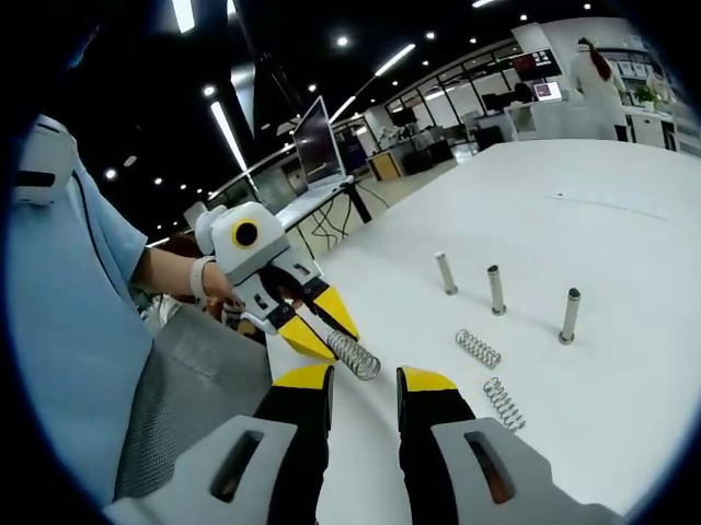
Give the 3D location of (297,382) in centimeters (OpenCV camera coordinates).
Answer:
(-2.6, 4.9, 8.6)

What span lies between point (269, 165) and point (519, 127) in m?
5.038

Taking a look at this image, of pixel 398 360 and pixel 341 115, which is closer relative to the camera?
pixel 398 360

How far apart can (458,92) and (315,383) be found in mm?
6263

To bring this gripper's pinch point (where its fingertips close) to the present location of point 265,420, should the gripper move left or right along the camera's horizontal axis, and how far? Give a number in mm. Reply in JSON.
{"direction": "left", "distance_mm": 35}

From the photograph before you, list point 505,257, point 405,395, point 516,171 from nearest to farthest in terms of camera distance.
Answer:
1. point 405,395
2. point 505,257
3. point 516,171

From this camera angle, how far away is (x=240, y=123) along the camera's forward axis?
303.5 centimetres

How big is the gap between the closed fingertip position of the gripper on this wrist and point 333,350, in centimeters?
3.5

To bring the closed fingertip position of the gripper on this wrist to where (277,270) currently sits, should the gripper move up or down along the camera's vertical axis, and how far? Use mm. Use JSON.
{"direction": "up", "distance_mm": 58}

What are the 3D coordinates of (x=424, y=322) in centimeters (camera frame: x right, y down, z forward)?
(7.7, 6.6, 26.2)

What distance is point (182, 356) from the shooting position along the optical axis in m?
0.232

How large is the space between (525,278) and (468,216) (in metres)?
0.229

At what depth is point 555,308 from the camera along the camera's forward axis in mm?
170

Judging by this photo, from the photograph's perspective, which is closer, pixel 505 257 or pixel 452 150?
pixel 505 257

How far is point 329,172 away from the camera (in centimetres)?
62.6

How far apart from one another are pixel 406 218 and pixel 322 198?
8.57 inches

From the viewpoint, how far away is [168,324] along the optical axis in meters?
0.254

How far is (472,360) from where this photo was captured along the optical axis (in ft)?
0.612

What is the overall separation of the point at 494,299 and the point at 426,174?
459.6 centimetres

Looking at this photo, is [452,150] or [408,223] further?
[452,150]

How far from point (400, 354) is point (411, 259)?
0.196 meters

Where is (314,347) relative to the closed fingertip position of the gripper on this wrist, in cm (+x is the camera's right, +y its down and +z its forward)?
(-3.5, -0.5, 2.8)

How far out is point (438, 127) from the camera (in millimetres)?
4421

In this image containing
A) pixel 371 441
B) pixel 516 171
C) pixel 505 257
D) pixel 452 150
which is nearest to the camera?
pixel 371 441

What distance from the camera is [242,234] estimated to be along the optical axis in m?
0.190

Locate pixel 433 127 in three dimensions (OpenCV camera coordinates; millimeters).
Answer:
(1695, -3223, 4465)

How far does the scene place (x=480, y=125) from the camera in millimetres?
3617
